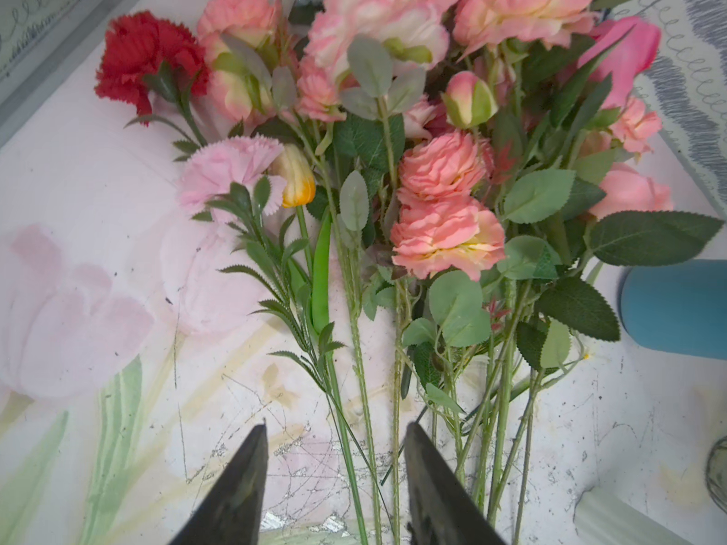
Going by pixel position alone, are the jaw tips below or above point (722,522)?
Above.

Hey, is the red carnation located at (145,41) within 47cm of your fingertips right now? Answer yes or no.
Yes.

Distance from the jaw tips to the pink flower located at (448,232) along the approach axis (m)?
0.11m.

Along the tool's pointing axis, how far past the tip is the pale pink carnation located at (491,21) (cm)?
14cm.

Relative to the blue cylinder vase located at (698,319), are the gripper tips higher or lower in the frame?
Lower.

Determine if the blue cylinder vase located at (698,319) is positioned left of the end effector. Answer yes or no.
No.

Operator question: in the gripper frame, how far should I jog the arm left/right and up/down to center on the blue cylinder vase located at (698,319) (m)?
0.35m to the right, then 0.09m down.

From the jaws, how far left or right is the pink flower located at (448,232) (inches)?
3in to the right.

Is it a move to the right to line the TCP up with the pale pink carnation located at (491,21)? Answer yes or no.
Yes.

